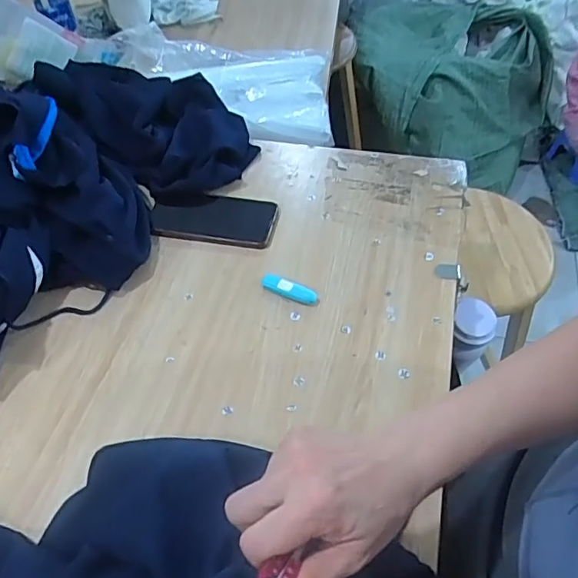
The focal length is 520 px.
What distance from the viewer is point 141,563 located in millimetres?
399

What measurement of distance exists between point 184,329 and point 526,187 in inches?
58.70

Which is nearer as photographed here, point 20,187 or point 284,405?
point 284,405

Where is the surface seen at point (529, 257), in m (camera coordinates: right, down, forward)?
(0.403, -0.053, 0.875)

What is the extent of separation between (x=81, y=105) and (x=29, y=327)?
12.68 inches

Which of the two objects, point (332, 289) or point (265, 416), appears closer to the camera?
point (265, 416)

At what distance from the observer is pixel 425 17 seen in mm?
1544

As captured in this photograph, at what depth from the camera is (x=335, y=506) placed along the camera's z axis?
0.28 meters

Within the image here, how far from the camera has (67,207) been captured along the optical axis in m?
0.62

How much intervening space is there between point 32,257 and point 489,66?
4.433 feet

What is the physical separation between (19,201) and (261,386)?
33.9cm

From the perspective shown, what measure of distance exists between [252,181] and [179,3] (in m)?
0.59

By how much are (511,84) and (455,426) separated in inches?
56.90

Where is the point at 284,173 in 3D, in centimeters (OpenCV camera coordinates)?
(-0.6, -16.5, 74.9)

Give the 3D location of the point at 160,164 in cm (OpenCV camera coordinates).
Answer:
(-17.2, -16.7, 70.0)

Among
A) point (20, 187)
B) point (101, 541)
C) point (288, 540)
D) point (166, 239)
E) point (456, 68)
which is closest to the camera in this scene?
point (288, 540)

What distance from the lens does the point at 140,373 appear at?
56.6 cm

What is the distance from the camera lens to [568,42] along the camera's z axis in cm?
171.3

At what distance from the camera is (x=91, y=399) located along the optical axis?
556mm

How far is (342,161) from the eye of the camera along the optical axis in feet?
2.46

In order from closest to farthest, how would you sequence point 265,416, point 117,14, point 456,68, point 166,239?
1. point 265,416
2. point 166,239
3. point 117,14
4. point 456,68

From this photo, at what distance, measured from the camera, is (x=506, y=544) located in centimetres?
40.6

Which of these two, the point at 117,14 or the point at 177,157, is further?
the point at 117,14
